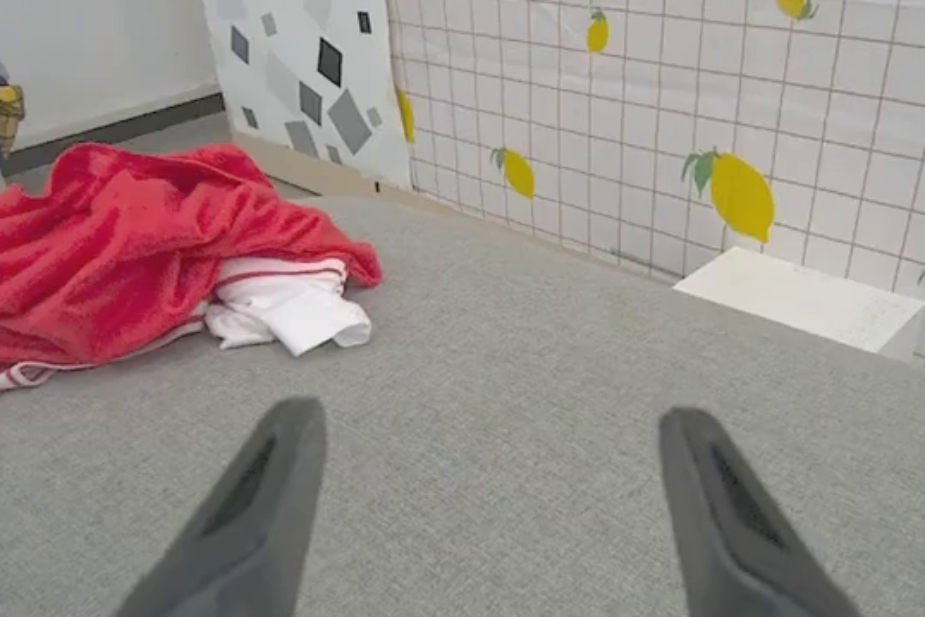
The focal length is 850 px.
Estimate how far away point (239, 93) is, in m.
1.631
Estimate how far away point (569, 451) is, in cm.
33.8
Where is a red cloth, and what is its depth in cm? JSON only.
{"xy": [74, 286], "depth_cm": 37.7}
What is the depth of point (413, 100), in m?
1.282
